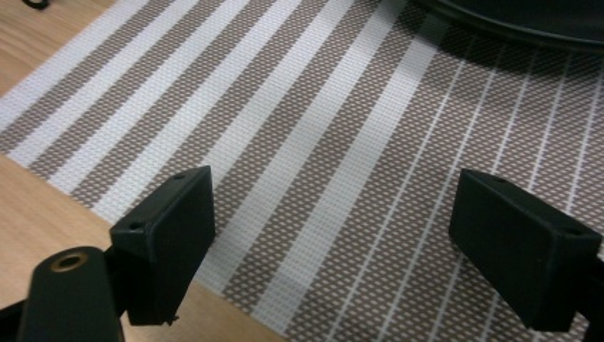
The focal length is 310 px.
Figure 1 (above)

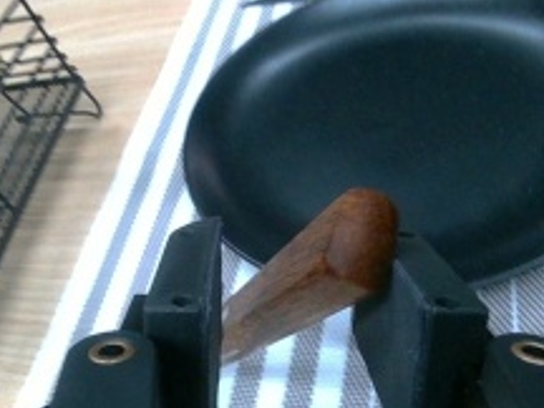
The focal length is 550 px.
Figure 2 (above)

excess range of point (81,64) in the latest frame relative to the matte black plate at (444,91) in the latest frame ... 13.2 cm.
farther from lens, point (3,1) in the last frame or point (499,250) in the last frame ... Point (3,1) in the last frame.
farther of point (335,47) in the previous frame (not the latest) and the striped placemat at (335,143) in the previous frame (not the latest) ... Point (335,47) in the previous frame (not the latest).
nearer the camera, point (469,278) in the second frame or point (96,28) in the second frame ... Point (469,278) in the second frame.
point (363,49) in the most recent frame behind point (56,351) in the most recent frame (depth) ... 6.6 cm.
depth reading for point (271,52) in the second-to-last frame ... 13.7 cm.
